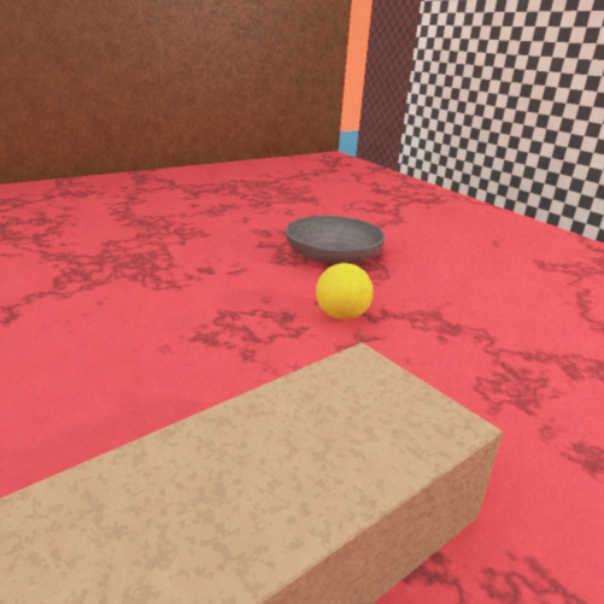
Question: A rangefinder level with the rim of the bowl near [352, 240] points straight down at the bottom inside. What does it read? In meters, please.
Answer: 0.021 m

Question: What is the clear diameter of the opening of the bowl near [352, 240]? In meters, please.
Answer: 0.090 m

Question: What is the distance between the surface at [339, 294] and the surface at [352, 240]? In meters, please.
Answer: 0.169 m

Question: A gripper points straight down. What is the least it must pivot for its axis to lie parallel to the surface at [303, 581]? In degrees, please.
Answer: 1 deg

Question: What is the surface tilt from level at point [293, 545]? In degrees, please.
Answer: 0 deg

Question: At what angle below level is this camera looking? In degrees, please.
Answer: 28 deg

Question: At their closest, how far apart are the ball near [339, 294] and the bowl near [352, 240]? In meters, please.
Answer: 0.051 m

